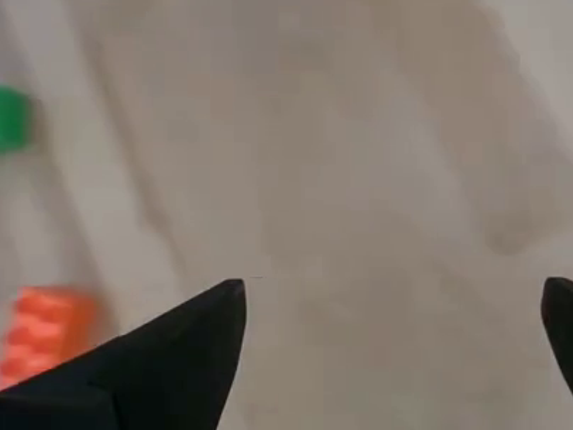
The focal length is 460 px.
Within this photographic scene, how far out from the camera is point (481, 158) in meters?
0.190

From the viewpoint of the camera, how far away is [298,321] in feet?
0.696

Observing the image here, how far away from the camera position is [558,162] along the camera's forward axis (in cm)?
17.9

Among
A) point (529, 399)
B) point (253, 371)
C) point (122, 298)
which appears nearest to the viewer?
point (529, 399)

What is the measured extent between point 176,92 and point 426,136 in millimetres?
130

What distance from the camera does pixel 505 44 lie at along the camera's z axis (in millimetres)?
190

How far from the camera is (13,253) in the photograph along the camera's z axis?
10.76 inches

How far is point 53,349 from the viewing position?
0.780ft

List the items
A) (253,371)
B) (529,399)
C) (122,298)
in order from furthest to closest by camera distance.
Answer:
(122,298) → (253,371) → (529,399)

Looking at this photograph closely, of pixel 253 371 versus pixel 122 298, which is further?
pixel 122 298

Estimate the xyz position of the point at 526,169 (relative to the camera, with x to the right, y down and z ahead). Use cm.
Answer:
(10.2, -1.9, 18.3)

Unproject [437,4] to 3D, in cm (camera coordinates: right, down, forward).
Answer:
(6.9, -9.6, 20.3)

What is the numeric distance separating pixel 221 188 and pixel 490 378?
0.493 ft

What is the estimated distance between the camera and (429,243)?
0.194m

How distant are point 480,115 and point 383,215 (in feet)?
0.199

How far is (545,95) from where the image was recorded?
0.599 feet

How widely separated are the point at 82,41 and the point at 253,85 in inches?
4.27

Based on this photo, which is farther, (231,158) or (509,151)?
(231,158)

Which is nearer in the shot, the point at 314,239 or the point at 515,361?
the point at 515,361

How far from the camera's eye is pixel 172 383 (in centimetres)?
7.5

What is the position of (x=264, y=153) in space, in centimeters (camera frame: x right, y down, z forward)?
(-1.0, -2.9, 22.6)

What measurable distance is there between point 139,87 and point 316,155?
0.107m

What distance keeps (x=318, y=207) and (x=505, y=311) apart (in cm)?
9.4
